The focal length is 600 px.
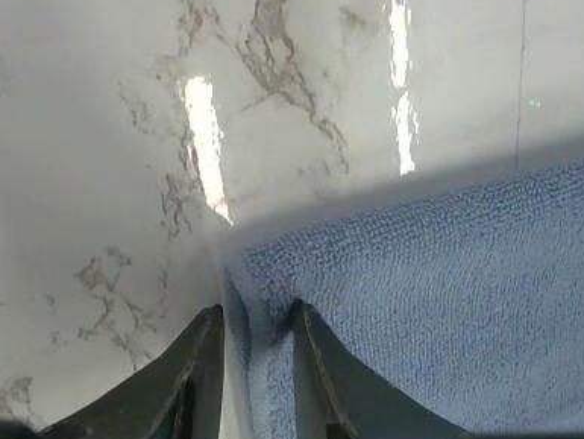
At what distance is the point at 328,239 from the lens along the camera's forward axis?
0.151 m

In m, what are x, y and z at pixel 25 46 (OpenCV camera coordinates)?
(-0.051, -0.033, 0.113)

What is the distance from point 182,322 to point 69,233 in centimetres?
3.7

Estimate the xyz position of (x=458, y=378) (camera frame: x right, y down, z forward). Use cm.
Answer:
(5.2, 5.0, 18.6)

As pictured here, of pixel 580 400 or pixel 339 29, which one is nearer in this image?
pixel 339 29

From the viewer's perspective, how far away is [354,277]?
0.512 ft

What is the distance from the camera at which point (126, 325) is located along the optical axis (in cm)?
14.1

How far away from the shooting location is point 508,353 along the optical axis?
19.1 centimetres

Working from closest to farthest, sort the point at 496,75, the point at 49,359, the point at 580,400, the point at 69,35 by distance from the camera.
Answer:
1. the point at 69,35
2. the point at 49,359
3. the point at 496,75
4. the point at 580,400

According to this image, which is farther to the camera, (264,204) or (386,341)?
(386,341)

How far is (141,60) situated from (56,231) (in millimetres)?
41

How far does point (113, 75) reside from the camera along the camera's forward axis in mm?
121

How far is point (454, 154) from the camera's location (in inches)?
6.50

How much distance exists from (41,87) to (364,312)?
0.319 feet

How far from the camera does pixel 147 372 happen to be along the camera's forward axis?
9.8 centimetres

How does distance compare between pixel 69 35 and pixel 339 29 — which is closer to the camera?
pixel 69 35

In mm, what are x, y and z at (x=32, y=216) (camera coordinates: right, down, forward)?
(-55, -1, 123)

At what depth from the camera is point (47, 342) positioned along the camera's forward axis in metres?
0.134

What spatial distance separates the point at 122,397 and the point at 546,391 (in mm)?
168

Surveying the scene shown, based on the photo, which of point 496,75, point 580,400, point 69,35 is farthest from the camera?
point 580,400

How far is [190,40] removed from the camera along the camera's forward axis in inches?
4.94

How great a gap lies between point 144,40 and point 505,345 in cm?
14.1

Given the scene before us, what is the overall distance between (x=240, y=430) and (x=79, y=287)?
65 mm
